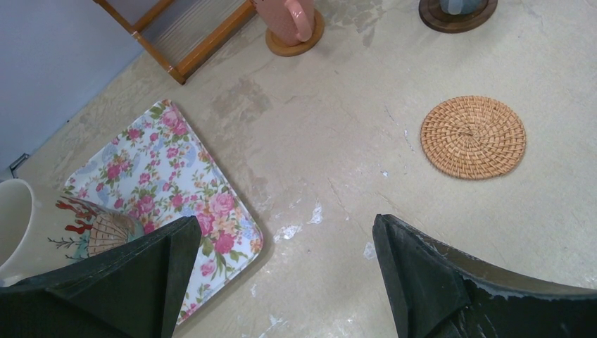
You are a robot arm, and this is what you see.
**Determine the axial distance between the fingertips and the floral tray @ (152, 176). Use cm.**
19.9

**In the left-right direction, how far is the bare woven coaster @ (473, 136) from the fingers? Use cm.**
right 18.6

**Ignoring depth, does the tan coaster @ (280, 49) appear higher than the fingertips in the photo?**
Yes.

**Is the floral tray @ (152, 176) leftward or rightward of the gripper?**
left

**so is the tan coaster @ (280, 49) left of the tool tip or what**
Yes.

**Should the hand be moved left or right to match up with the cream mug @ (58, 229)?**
left

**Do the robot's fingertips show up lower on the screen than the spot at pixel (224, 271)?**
No.

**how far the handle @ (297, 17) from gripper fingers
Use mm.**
274

